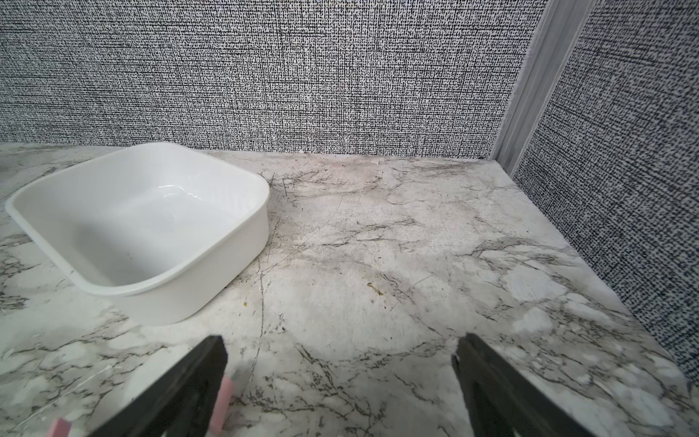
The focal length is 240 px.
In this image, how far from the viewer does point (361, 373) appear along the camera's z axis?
0.597 feet

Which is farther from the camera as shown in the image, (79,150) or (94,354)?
(79,150)

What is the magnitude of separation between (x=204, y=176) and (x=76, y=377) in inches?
8.33

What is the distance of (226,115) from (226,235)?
320 mm

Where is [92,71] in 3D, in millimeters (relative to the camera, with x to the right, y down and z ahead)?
(-446, -235, 438)

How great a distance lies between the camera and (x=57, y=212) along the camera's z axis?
28.0 centimetres

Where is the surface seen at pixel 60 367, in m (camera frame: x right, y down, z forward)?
(-0.213, 0.110, 0.185)

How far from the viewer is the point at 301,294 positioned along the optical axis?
233 millimetres

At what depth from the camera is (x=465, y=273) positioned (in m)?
0.251

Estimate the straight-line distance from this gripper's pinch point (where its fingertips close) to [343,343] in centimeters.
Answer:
11.4

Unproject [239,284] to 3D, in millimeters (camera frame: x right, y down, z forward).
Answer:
(-100, 66, 242)

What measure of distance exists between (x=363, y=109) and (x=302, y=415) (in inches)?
15.32

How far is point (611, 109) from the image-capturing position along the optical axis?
0.296 m

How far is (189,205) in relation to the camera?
0.335 meters

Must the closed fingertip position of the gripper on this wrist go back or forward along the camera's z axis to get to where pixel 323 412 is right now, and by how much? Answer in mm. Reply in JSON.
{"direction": "forward", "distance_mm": 69}

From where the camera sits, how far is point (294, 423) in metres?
0.160

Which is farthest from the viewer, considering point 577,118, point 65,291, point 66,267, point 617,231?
point 577,118

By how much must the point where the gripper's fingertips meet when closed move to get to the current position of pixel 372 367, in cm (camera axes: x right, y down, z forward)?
(2.3, 5.9, 9.0)

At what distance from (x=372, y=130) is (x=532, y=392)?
1.331 ft

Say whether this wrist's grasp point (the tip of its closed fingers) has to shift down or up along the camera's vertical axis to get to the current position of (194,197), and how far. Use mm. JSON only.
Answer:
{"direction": "up", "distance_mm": 70}

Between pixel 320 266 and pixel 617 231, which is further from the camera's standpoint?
pixel 617 231

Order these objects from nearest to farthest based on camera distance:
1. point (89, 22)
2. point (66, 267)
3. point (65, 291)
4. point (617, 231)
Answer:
point (66, 267) → point (65, 291) → point (617, 231) → point (89, 22)

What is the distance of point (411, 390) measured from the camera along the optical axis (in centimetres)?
17.3

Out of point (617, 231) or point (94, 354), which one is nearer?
point (94, 354)

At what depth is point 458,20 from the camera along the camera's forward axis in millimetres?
345

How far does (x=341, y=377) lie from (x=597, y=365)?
7.63 inches

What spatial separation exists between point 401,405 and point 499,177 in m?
0.364
